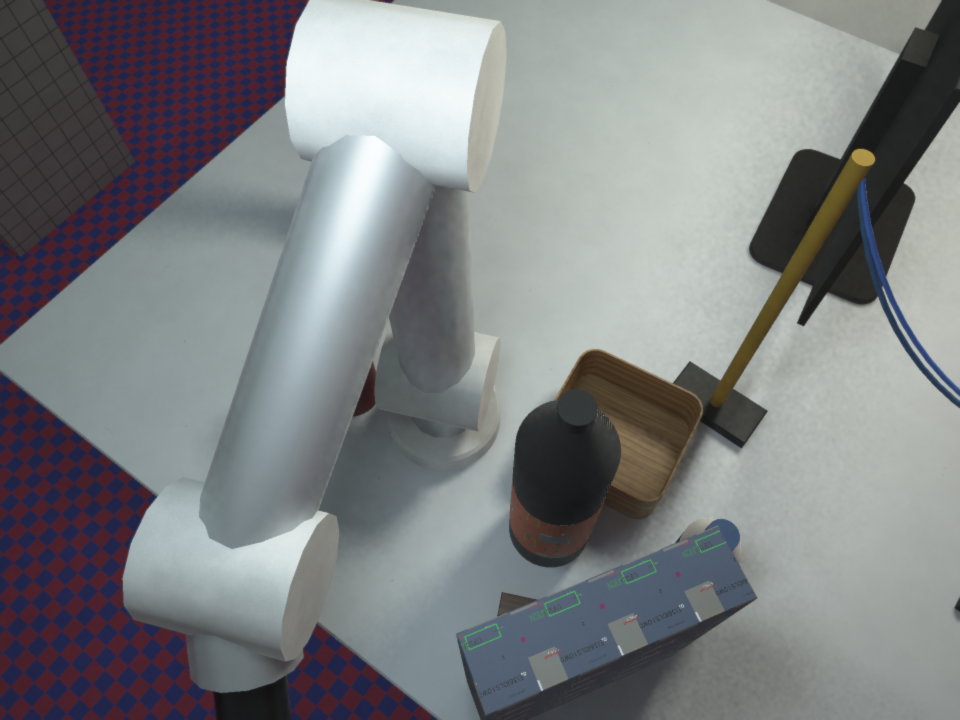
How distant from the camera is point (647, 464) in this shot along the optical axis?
87.7cm

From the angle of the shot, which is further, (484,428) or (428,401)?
(484,428)

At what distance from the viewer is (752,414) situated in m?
0.89

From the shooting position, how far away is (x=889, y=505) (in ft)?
2.81

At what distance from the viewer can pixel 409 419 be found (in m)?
0.87

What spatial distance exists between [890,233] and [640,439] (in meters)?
0.46

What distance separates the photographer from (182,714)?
143.7cm

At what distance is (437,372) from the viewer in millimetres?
720

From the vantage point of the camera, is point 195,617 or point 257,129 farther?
point 257,129

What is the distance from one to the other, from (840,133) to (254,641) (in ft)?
3.43

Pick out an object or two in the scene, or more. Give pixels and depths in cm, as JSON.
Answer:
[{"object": "box", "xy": [602, 628], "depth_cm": 51.9}, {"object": "bottle", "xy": [561, 477], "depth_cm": 61.1}]

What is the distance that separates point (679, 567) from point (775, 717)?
1.094ft

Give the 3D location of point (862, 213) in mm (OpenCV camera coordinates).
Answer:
(286, -110, 580)

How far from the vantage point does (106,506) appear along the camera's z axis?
1.63 meters

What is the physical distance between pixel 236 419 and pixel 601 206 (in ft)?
2.30

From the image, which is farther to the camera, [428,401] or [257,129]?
[257,129]

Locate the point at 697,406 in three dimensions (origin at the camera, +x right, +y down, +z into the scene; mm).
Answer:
(240, 51, 856)

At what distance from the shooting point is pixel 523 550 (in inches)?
31.86
